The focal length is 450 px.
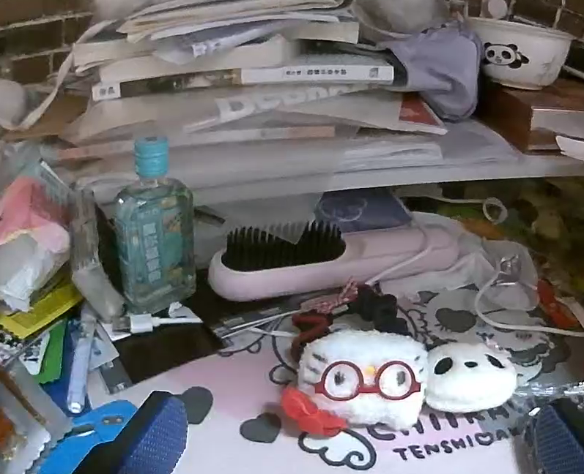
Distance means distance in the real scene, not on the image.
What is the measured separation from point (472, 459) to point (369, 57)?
31.8 centimetres

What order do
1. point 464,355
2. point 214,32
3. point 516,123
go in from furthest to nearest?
point 516,123 → point 214,32 → point 464,355

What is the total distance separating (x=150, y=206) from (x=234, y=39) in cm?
14.9

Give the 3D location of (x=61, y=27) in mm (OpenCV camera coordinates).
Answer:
(-339, -303, 538)

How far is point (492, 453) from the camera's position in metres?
0.20

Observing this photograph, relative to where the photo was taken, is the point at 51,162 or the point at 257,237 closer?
the point at 257,237

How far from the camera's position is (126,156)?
1.084 feet

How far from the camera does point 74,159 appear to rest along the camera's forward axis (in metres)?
0.34

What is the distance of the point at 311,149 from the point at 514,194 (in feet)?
0.81

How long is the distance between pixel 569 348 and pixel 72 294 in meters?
0.35

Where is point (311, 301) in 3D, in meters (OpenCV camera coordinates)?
(0.013, 0.043, 0.297)

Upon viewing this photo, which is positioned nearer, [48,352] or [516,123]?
[48,352]

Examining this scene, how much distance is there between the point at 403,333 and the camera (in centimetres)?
26.5

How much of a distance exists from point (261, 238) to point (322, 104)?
125mm

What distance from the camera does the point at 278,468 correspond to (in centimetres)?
19.7

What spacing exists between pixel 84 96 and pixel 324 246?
266 millimetres

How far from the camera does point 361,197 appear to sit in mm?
376

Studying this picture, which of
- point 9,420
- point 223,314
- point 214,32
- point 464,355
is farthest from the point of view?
point 214,32

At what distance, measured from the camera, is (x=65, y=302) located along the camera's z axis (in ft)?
0.87

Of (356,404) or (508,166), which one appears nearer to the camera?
(356,404)

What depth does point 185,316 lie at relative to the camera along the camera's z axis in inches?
11.21

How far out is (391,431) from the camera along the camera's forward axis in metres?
0.22

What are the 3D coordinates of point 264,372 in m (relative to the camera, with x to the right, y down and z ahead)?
(-0.017, 0.078, 0.252)
